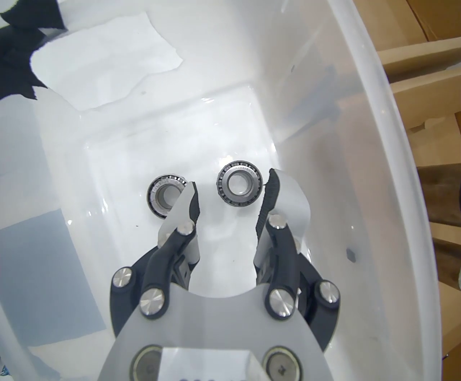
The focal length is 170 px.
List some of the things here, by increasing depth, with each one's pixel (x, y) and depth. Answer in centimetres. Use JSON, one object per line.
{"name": "white plastic bin", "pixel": [300, 88], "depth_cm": 10.2}
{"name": "metal roller bearing", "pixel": [162, 193], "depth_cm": 14.6}
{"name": "metal roller bearing", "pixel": [239, 183], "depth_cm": 14.9}

